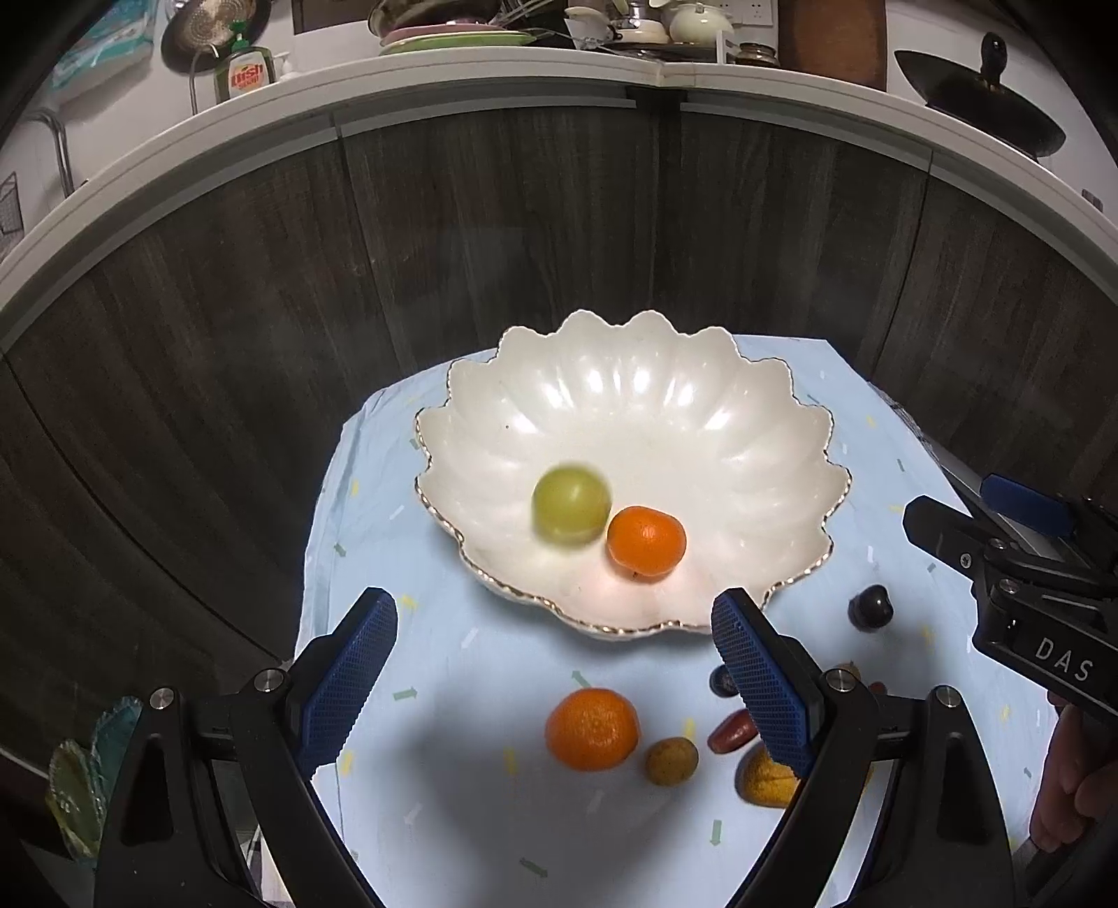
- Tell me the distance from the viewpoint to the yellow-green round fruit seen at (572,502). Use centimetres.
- 25.4 centimetres
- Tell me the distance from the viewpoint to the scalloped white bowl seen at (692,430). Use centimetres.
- 34.1 centimetres
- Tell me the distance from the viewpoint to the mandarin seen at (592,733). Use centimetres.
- 17.3 centimetres
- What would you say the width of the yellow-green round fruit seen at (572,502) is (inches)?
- 1.9 inches
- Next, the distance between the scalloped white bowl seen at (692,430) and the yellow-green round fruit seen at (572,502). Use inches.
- 5.7 inches
